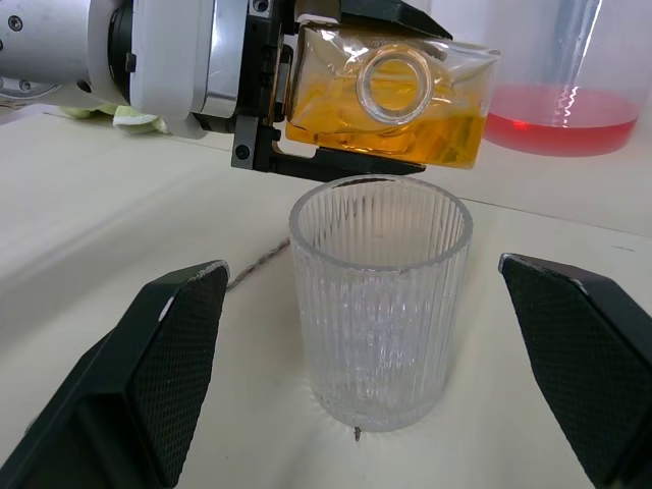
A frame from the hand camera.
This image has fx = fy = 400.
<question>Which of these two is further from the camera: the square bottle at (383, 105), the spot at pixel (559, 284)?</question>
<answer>square bottle at (383, 105)</answer>
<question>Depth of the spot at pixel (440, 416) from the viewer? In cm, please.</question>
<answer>17.9</answer>
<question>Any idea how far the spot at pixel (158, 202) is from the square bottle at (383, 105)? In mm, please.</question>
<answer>261</answer>
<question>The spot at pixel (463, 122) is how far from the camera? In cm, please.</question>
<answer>16.6</answer>
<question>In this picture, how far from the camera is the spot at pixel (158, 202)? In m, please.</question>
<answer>0.357</answer>
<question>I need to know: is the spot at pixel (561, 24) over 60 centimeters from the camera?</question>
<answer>No.</answer>
